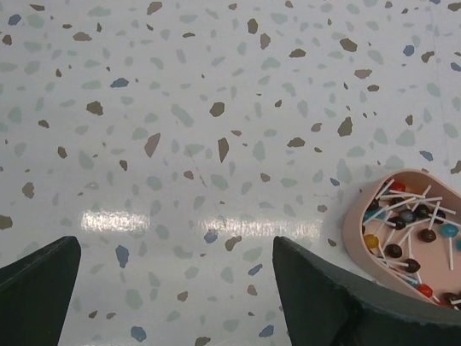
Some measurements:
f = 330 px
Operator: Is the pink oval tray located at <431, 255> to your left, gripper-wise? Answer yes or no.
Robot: No
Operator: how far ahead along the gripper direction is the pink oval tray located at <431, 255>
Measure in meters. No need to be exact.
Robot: Around 0.09 m to go.
